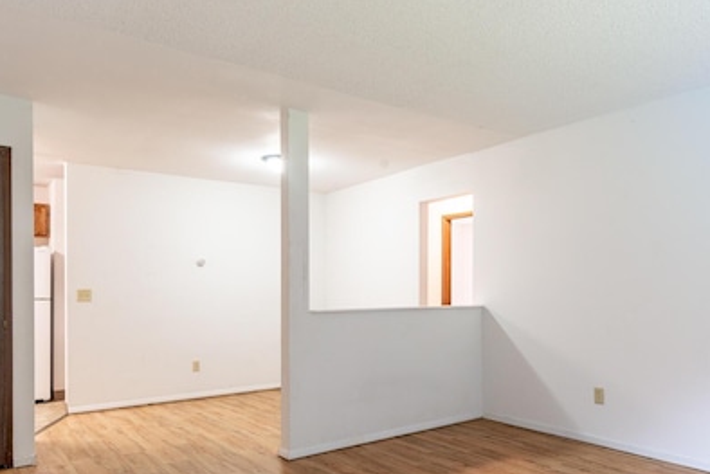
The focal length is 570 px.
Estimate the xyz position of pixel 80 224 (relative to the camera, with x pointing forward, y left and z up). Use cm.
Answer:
(569, 254, 9)

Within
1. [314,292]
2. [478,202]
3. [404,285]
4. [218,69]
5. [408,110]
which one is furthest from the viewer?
[314,292]

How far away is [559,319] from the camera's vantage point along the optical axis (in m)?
4.15

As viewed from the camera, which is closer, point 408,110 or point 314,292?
point 408,110

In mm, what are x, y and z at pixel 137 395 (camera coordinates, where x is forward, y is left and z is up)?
(5762, 2116, -1583)

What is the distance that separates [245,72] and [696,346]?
3148 mm

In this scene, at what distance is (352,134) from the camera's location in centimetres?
465

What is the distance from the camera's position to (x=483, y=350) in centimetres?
482

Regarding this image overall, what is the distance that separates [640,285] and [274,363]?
167 inches

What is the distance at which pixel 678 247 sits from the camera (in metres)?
3.42

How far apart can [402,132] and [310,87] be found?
1151mm

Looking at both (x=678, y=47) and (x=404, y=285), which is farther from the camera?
(x=404, y=285)

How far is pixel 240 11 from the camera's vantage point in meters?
2.66

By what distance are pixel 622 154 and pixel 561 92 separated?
2.35ft

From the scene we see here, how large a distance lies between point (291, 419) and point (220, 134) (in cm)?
228

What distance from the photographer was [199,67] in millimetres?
3347

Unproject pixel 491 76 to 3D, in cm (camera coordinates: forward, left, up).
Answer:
(328, -79, 91)

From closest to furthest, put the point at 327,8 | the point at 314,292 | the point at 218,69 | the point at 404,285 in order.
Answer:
the point at 327,8, the point at 218,69, the point at 404,285, the point at 314,292

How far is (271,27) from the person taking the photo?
9.22 feet

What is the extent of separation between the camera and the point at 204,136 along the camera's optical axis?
186 inches

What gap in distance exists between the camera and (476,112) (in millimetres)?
3931

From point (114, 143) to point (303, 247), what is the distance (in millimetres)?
2065

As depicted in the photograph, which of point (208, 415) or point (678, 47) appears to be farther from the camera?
point (208, 415)
